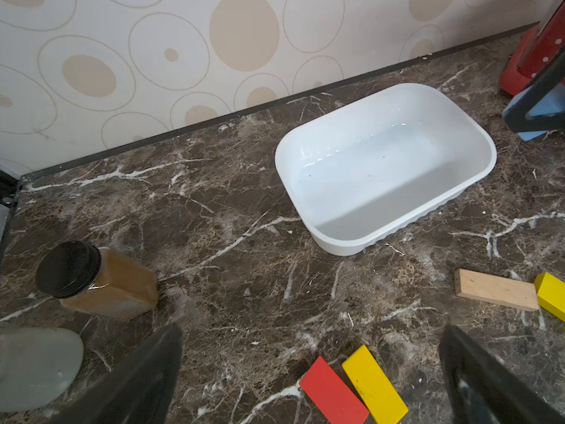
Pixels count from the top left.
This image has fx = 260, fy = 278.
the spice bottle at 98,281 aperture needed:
5.8 cm
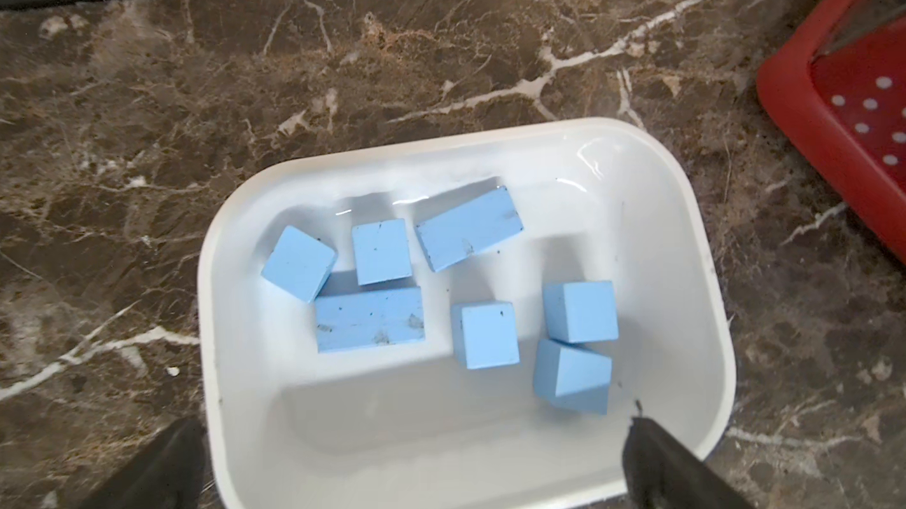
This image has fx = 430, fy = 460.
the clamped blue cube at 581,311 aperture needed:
3.9 cm
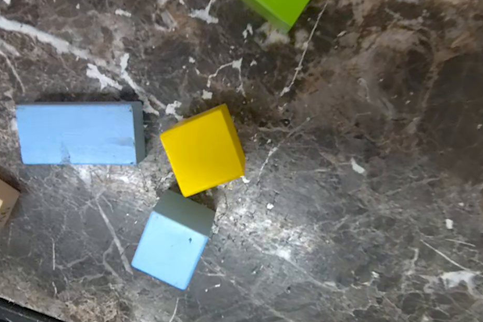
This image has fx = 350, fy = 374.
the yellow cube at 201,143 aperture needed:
3.2 cm
